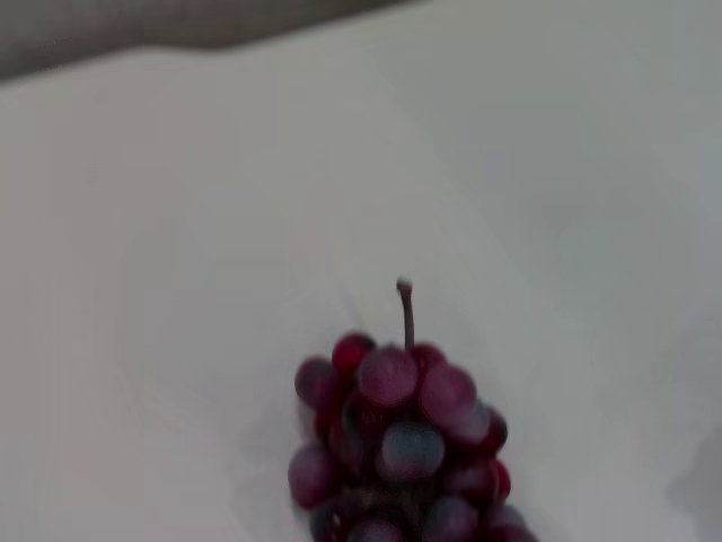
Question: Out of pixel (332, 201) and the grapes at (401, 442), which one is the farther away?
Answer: pixel (332, 201)

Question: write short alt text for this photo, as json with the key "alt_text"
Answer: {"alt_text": "a bunch of dark red and purple grapes with a short stem on a plain pale surface"}

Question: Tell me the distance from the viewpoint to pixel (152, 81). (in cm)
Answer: about 37.2 cm

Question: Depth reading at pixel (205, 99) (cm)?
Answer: about 36.3 cm

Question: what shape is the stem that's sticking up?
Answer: it's thin and nearly straight, with a slightly thicker knob at the top.

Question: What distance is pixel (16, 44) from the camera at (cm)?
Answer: about 37.5 cm

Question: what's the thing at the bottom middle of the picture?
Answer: a bunch of dark red grapes

